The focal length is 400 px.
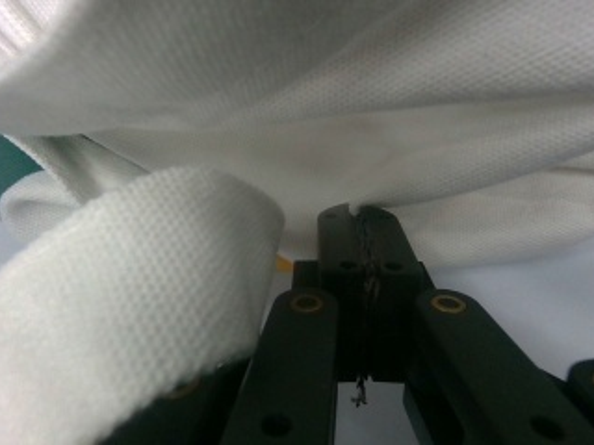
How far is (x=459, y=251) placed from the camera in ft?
0.368

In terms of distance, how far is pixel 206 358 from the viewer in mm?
64

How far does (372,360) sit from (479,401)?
33 mm

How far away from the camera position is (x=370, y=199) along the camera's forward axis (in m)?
0.110

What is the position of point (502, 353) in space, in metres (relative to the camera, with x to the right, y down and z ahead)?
(0.031, 0.020, 0.059)

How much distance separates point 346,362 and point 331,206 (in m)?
0.046

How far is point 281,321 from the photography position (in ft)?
0.224

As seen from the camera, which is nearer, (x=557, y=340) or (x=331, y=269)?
(x=331, y=269)

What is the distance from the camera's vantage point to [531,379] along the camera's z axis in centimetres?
5.4

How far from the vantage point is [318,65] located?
73mm

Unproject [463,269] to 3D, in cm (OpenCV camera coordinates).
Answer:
(4.7, 1.3, 11.2)

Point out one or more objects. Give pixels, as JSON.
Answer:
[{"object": "white strap", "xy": [125, 279]}]

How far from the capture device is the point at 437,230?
0.376ft

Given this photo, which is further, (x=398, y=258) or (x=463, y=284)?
(x=463, y=284)

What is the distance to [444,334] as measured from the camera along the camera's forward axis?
0.064m

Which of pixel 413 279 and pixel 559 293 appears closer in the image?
pixel 413 279

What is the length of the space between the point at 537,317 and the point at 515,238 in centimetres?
2.5
